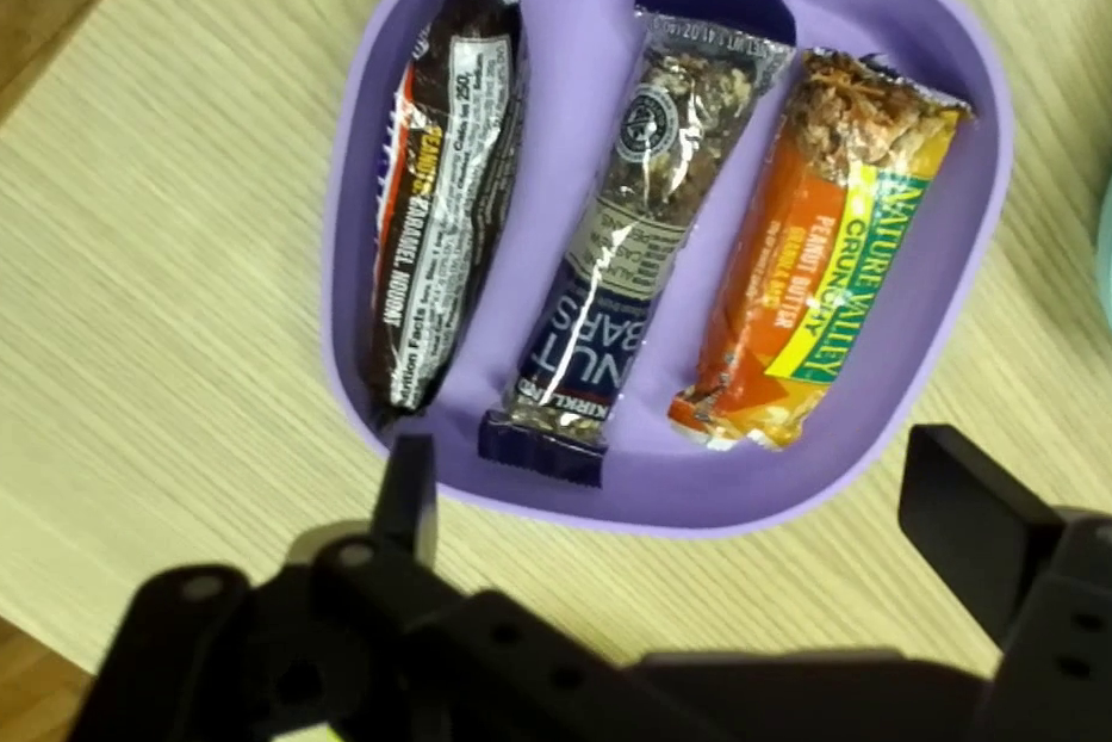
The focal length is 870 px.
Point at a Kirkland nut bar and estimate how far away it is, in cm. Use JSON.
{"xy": [623, 245], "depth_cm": 24.9}
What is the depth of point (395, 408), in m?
0.27
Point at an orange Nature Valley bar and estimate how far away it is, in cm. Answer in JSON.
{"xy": [808, 269], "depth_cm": 24.7}
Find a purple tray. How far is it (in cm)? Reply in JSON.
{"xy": [565, 66], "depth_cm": 25.1}
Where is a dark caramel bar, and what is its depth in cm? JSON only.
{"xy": [452, 185], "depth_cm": 24.7}
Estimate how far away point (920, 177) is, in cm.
23.9
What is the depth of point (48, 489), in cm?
32.5
